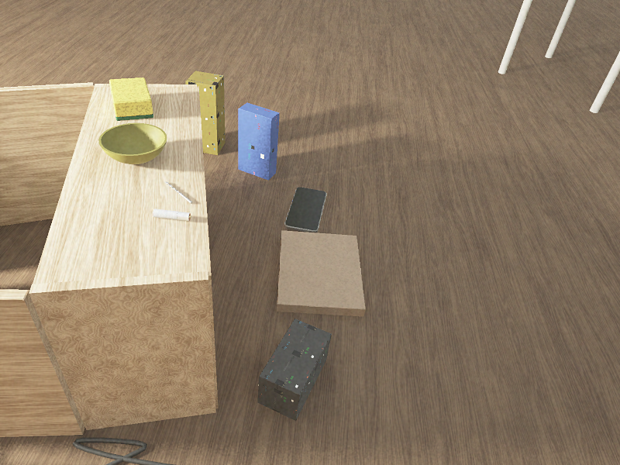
farther object (the battery @ (171, 215) | the box @ (294, 369)): The box
which farther the phone @ (305, 210) or pixel (481, 35): Pixel (481, 35)
pixel (159, 104) observed depth: 817 mm
